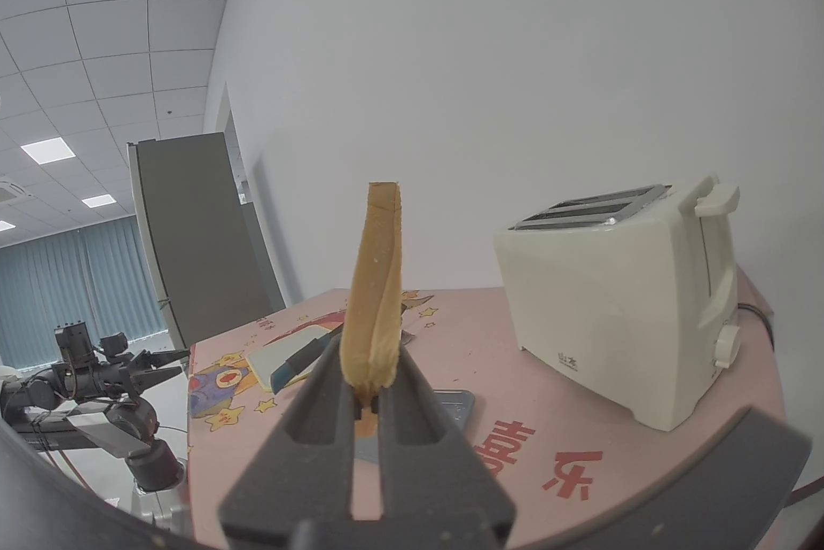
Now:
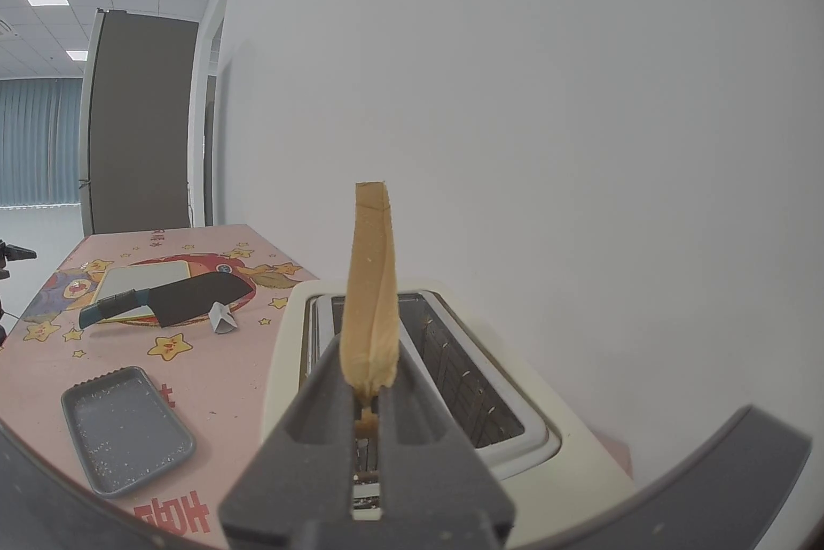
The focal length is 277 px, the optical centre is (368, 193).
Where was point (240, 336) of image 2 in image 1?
[419, 341]
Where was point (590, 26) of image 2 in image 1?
[568, 23]
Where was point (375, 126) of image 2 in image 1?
[449, 144]
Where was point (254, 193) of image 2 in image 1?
[337, 255]
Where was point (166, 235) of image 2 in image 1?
[270, 319]
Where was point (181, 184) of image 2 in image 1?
[256, 277]
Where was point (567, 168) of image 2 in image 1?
[594, 107]
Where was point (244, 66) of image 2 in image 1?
[281, 154]
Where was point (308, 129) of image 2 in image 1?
[383, 174]
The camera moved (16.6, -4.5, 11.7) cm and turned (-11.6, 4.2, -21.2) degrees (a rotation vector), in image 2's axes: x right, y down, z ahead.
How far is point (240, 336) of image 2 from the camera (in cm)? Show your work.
Match in image 1: (419, 341)
Lens distortion: too large to triangulate
Depth by eye ≈ 35.6 cm
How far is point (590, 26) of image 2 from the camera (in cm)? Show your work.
Match in image 1: (568, 23)
Lens distortion: too large to triangulate
Depth by eye ≈ 19.2 cm
